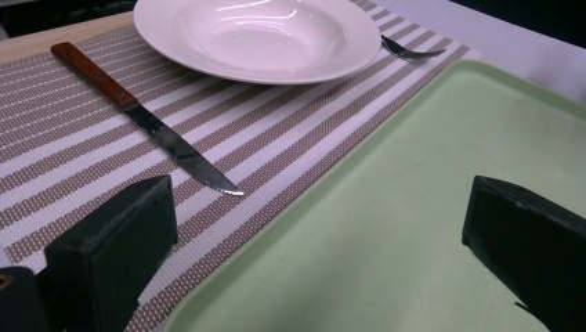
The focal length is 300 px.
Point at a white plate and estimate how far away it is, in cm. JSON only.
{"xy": [271, 42], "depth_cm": 29.0}
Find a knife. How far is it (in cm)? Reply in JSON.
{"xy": [190, 159], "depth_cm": 18.9}
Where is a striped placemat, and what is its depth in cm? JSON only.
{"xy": [274, 133], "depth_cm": 21.8}
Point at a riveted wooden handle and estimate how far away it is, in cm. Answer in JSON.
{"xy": [64, 50], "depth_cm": 23.4}
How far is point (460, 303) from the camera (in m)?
0.150
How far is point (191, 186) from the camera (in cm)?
17.9
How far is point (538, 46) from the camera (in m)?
0.382
